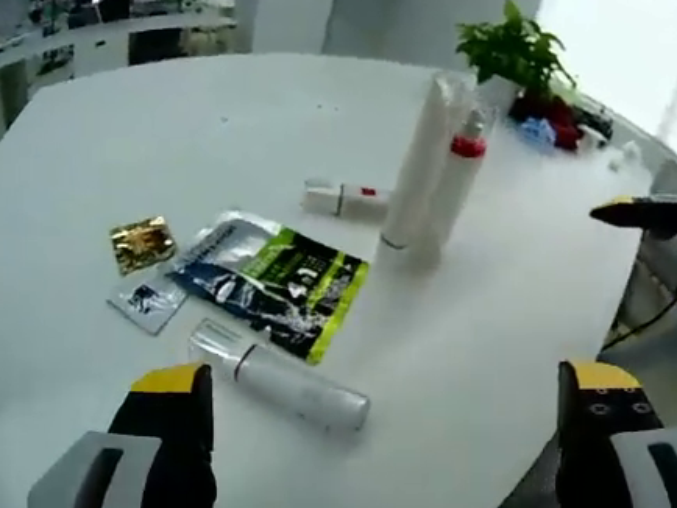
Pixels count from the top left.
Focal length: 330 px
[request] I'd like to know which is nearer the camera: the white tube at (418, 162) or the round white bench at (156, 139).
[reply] white tube
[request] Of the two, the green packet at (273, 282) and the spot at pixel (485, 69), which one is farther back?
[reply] spot at pixel (485, 69)
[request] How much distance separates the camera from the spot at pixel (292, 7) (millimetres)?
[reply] 2126
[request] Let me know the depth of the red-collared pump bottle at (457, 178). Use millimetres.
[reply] 269
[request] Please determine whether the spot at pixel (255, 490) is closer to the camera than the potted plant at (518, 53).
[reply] Yes.
